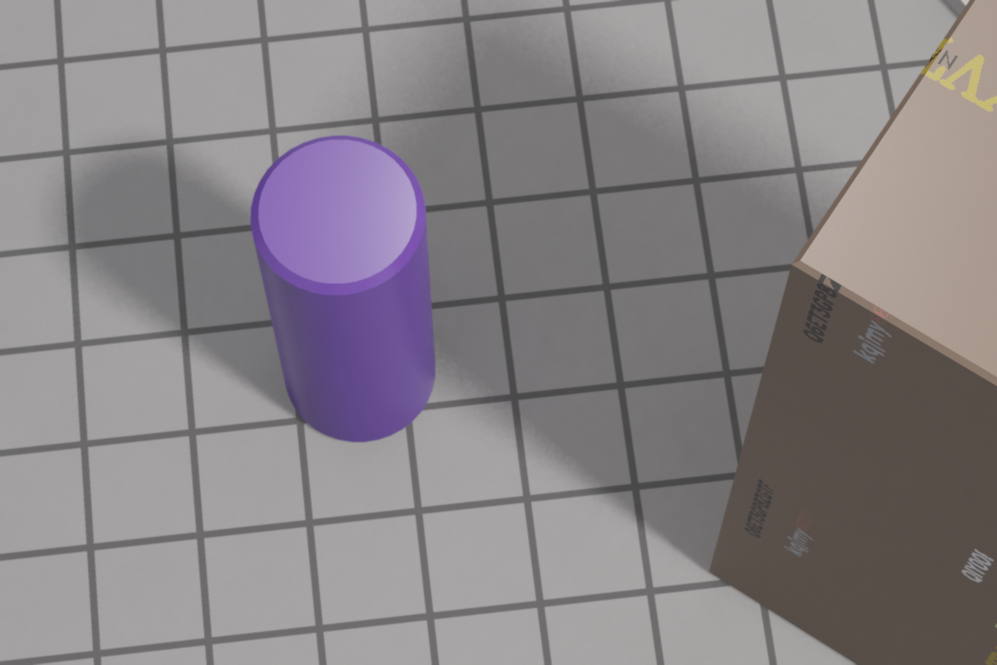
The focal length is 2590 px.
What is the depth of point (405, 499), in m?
0.50
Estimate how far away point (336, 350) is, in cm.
45.4
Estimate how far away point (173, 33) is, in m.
0.54
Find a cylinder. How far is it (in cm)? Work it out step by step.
Position in the image: (347, 285)
Edges: (267, 303), (429, 274)
Span in pixels = sqrt((429 - 267)^2 + (303 - 274)^2) = 165 px
Actual span: about 2.9 cm
Distance = focal length * actual span / span in pixels = 2590 * 2.9 / 165 = 45.5 cm
